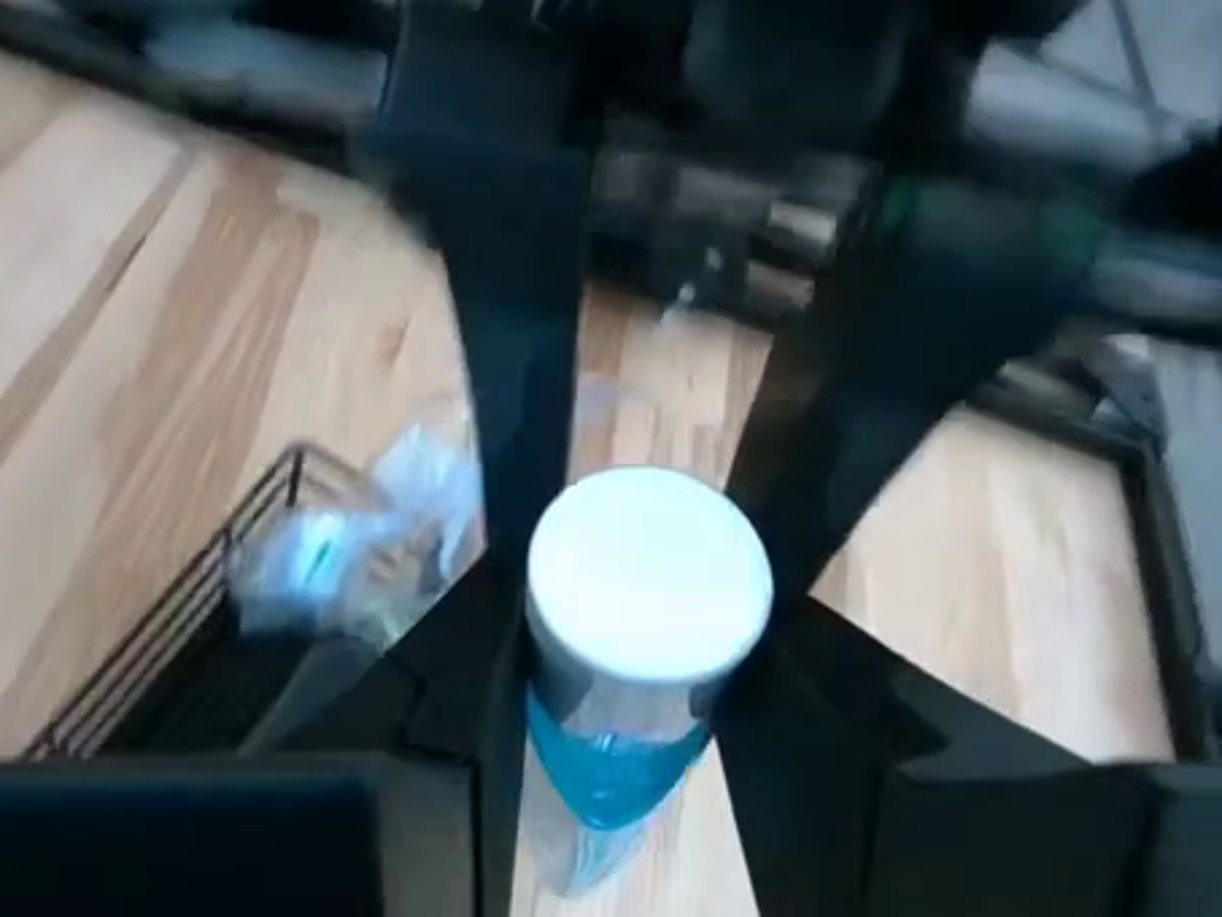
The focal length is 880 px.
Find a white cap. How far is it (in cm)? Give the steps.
Pixel: (651, 578)
Opposite edges: (530, 575), (770, 575)
Size in the image = 770 - 530 = 240 px
Real size ≈ 2.2 cm
Depth = focal length * real size / size in the image = 880 * 2.2 / 240 = 8.1 cm
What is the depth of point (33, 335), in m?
0.386
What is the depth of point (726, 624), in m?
0.078
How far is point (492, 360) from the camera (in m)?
0.112
